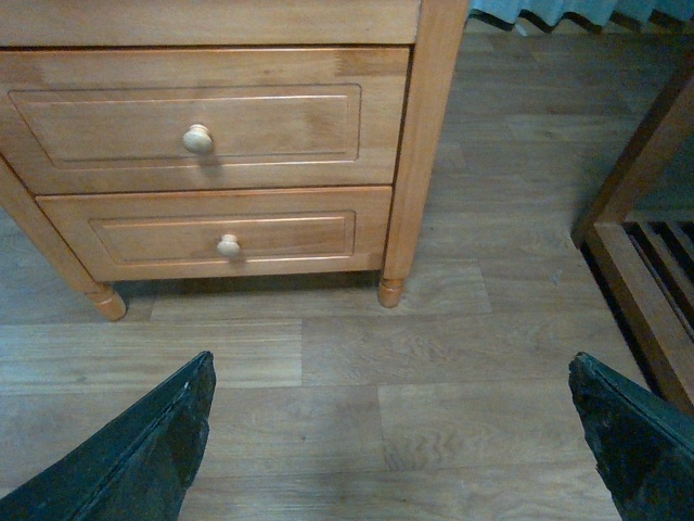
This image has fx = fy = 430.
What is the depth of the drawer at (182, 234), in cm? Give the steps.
True size ≈ 36.6 cm
Endpoints: (65, 238), (385, 229)
Size in pixels = sqrt((385 - 65)^2 + (238 - 229)^2) = 320 px
Distance from the camera = focal length * true size / size in pixels = 430 * 36.6 / 320 = 49.2 cm
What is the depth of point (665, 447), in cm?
7.0
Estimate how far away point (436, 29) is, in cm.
33.1
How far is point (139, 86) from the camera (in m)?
0.35
